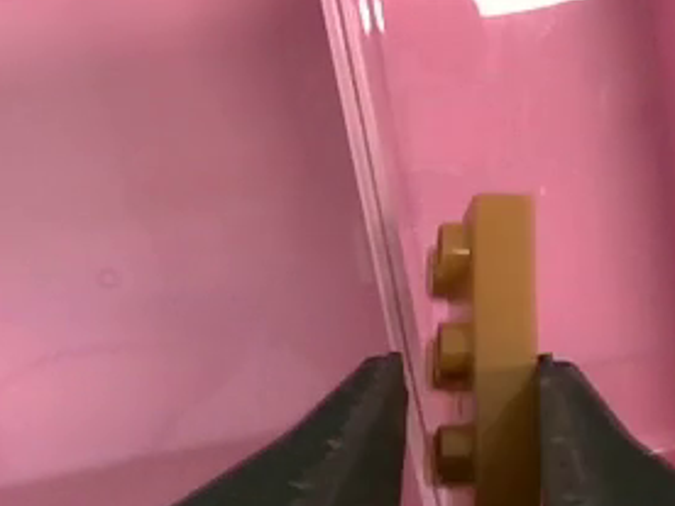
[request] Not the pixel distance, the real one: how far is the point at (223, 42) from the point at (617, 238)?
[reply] Approximately 11.0 cm.
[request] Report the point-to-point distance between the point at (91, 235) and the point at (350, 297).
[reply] The distance is about 6.6 cm.
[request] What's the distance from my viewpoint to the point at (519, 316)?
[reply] I'd estimate 13.9 cm.
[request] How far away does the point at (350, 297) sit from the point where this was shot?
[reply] About 25.1 cm from the camera.
